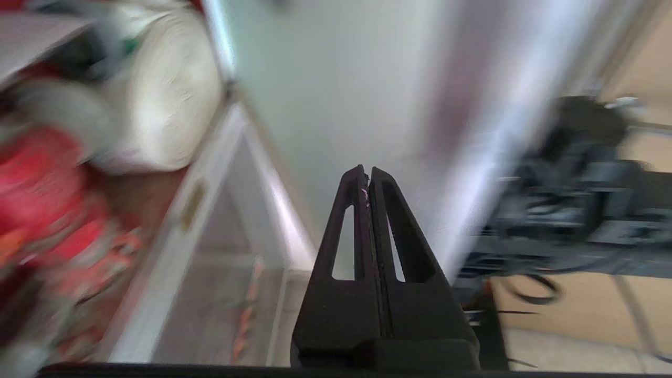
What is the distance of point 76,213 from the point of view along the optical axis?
0.373 m

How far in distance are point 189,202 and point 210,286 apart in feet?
0.621

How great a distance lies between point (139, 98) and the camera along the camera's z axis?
0.466m

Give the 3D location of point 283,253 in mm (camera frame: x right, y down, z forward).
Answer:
(-185, 219, 1211)

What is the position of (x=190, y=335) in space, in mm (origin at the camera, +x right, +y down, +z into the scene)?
(-242, 240, 567)

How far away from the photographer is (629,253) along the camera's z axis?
0.342 meters

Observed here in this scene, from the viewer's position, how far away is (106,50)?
1.408ft

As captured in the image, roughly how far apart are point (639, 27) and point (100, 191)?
0.898m

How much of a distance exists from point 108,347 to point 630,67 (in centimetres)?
88.4

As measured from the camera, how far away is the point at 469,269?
15.40 inches

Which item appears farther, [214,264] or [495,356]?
[214,264]

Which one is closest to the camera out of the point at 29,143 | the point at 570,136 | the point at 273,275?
the point at 570,136

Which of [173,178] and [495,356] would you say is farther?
[173,178]

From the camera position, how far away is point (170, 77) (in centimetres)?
53.3

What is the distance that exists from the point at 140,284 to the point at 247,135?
1.441ft

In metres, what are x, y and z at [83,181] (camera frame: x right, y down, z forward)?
(-0.282, -0.012, 0.381)

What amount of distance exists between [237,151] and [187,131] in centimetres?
16.7

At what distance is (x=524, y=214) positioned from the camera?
328 mm

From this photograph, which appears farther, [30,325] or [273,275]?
[273,275]

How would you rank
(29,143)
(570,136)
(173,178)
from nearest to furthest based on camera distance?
(570,136)
(29,143)
(173,178)

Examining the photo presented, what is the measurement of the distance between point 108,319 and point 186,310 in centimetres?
14.2

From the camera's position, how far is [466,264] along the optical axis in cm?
38.2

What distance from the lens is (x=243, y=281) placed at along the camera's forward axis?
2.685 feet
